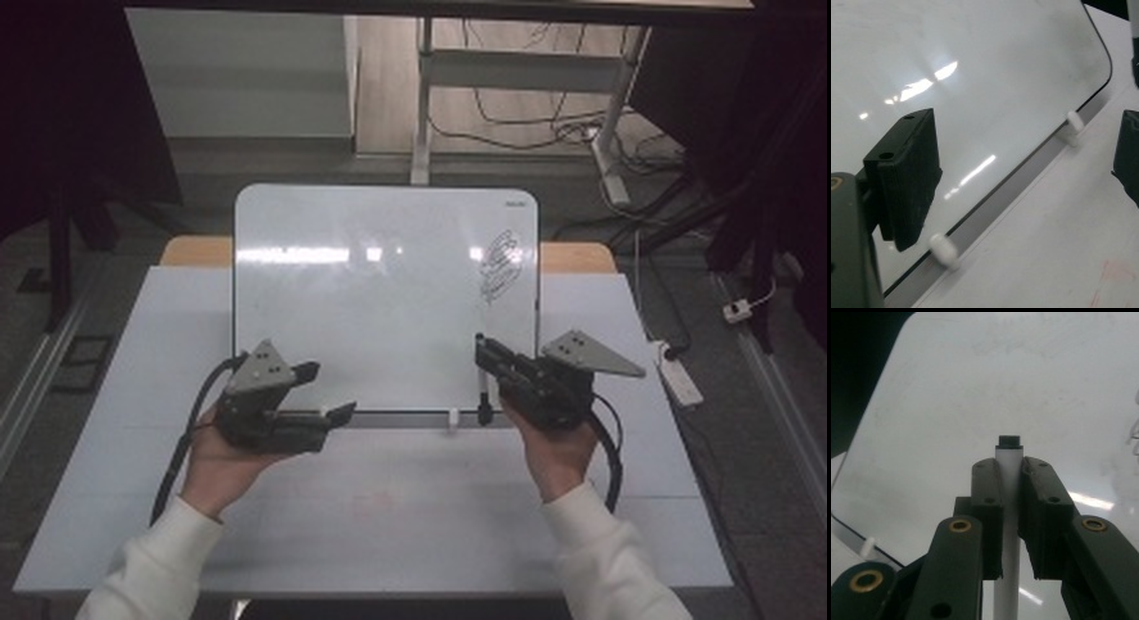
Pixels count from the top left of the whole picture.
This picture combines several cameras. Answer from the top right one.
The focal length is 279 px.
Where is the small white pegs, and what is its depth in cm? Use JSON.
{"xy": [943, 249], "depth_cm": 18.5}
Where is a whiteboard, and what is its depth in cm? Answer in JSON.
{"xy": [898, 71], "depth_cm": 19.1}
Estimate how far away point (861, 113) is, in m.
0.175
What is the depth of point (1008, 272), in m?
0.210
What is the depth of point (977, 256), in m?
0.216
